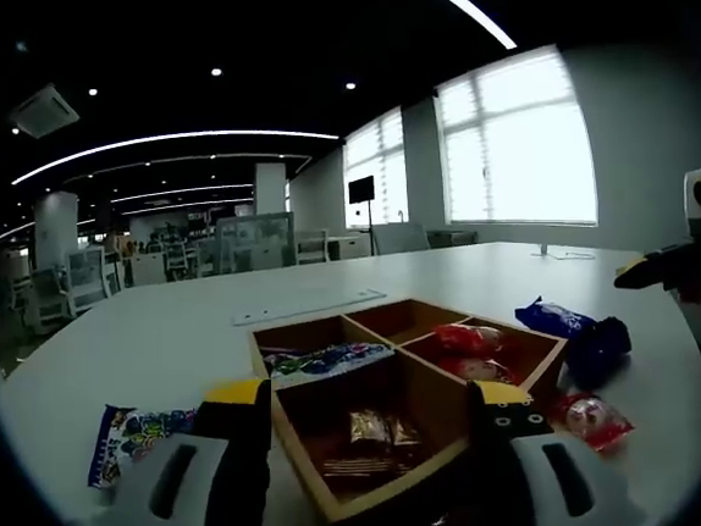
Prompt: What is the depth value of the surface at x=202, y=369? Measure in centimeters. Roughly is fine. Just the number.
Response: 23

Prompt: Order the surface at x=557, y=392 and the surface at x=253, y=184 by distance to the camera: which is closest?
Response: surface at x=557, y=392

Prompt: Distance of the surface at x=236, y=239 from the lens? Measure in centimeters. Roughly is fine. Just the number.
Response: 123

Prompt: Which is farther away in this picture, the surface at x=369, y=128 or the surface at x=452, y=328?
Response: surface at x=369, y=128

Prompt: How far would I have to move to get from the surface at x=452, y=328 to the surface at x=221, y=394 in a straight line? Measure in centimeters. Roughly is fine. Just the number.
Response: 17

